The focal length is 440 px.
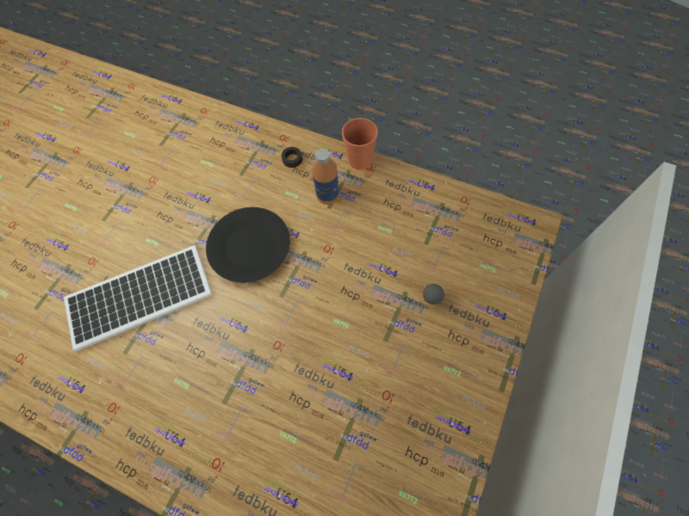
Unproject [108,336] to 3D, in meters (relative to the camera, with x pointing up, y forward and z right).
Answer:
(-0.166, 0.920, -0.497)

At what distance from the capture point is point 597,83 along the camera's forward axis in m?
2.307

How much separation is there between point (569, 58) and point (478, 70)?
508 mm

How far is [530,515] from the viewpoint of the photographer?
759 millimetres

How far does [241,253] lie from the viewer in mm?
994

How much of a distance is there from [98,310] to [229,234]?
0.320 metres

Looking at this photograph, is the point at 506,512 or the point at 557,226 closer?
the point at 506,512

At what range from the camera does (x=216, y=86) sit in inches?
95.08

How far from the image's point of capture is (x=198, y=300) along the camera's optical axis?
950 mm

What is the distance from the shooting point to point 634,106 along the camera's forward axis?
7.330 ft

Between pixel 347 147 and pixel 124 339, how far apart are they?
64.4 cm

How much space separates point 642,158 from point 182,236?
2.152 meters

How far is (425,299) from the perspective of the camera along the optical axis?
90.7 cm

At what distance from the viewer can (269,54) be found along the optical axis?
98.48 inches

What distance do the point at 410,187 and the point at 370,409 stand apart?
51.9 cm

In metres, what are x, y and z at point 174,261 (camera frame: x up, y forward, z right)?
(-0.007, 0.978, -0.381)

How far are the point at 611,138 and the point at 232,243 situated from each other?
2028mm

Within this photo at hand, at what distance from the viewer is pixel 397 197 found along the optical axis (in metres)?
1.043

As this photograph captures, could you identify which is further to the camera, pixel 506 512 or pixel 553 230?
pixel 553 230

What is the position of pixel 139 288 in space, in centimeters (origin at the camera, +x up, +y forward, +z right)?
(-6.7, 95.7, -45.1)

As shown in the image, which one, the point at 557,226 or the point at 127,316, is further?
the point at 557,226
